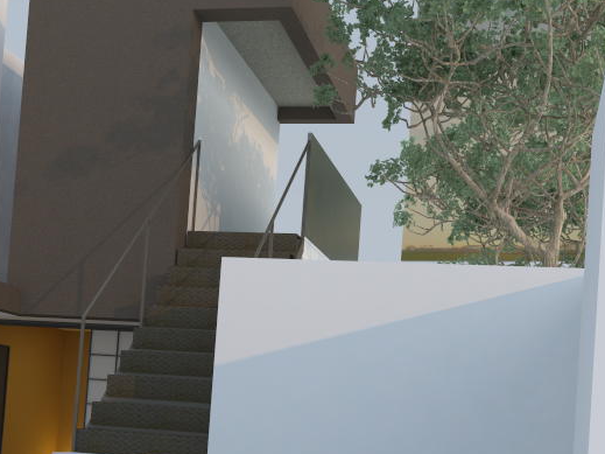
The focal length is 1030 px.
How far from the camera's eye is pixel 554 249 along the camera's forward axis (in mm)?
9134

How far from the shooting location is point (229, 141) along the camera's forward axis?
1165 centimetres

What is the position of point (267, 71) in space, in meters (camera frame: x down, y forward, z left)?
(-1.79, 12.51, 0.41)

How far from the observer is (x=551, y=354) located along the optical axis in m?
6.94

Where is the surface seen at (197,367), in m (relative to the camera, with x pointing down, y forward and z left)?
(1.15, 8.42, 0.87)

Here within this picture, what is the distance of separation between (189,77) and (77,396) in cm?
378

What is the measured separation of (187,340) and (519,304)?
3.02 m

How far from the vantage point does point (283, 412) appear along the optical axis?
725 centimetres

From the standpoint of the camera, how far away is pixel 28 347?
41.8 ft

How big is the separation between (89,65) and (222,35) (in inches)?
61.4

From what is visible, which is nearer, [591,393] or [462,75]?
[591,393]

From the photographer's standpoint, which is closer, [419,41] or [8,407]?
[419,41]

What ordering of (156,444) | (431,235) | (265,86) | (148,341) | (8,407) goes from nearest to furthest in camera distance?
(156,444), (148,341), (8,407), (265,86), (431,235)

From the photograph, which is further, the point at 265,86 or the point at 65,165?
the point at 265,86

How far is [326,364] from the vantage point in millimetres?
7253

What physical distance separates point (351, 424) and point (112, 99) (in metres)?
4.74

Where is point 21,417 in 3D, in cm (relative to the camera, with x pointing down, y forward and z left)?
(234, 1254, 350)

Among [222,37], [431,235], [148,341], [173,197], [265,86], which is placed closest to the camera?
[148,341]

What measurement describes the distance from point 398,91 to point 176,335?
9.62 feet

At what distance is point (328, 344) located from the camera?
23.9 feet

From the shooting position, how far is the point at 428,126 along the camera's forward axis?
2245 centimetres

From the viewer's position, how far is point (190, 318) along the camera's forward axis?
29.6 ft

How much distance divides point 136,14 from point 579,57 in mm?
4283
